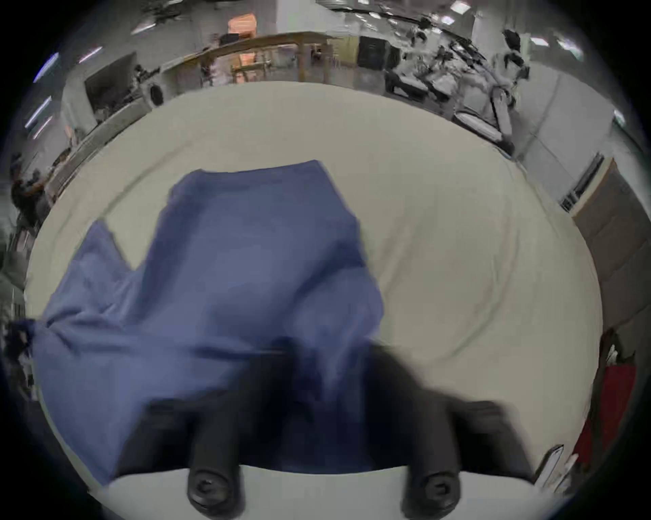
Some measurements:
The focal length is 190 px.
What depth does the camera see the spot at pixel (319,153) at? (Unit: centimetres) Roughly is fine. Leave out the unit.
21
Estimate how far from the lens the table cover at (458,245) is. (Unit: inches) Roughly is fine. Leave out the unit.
6
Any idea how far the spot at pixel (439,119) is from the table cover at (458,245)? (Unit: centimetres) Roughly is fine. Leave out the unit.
50
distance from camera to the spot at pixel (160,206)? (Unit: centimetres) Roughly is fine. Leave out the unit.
14
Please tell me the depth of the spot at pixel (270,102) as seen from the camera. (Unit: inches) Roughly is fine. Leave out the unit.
13
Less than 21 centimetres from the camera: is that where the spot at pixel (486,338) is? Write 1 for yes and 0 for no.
1
